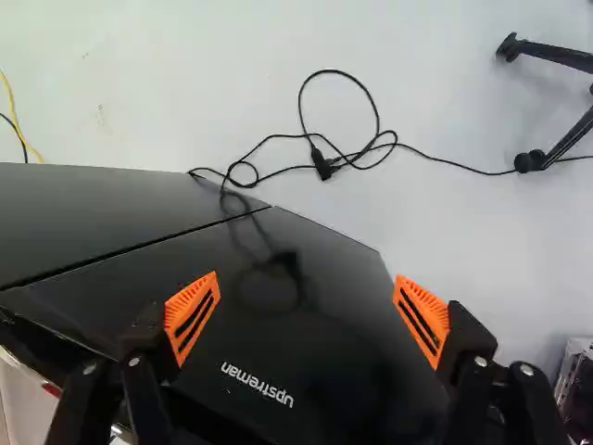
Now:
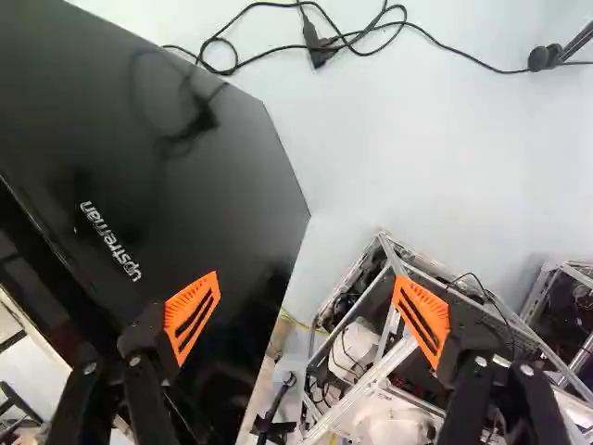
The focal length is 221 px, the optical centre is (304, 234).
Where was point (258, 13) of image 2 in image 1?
[273, 142]
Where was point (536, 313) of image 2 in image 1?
[568, 398]
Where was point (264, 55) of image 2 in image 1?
[279, 172]
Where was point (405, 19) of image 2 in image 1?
[396, 141]
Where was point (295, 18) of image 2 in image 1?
[303, 145]
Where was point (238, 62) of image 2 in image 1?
[258, 178]
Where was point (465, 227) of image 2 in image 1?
[480, 310]
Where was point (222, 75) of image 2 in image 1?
[247, 188]
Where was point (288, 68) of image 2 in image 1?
[301, 180]
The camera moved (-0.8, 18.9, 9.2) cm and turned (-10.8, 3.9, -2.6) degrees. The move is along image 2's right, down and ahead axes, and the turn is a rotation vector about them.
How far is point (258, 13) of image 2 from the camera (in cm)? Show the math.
Match in image 1: (273, 142)
Lens distortion: too large to triangulate
Estimated depth ≈ 69.9 cm
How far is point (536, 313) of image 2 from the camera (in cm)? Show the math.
Match in image 1: (568, 398)
Lens distortion: too large to triangulate
Estimated depth ≈ 86.3 cm
